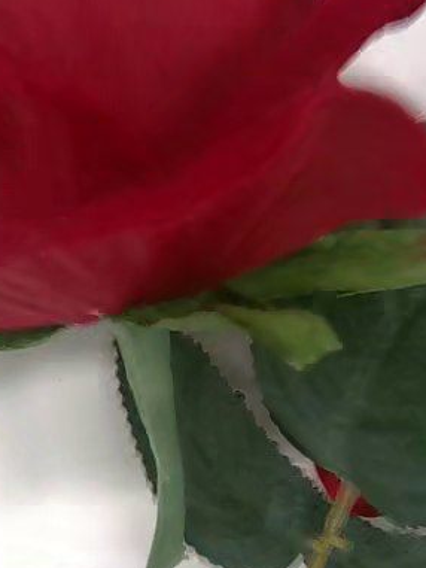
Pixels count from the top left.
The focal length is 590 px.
Question: Are the camera and the point at column 60, row 446 separated by more than 25 cm? True or false?
Answer: false

Question: Say the depth of the point at column 422, row 30. Reply in plain English.
Answer: It's about 10.6 cm away.

Question: The point at column 55, row 401 is how far from the camera? Reply in plain English.
Answer: Around 10.9 cm.

Question: Distance, the point at column 422, row 30 to the point at column 43, row 565? Reply in plain English.
Answer: roughly 12.8 cm

Question: depth from camera for the point at column 84, row 410
Reply in plain English.
Answer: 11.1 cm from the camera.

Question: How far would I have to move to get from the point at column 18, row 500 to the point at column 60, row 446 in a straight line? Reply in plain English.
Answer: Roughly 1.4 cm in a straight line.

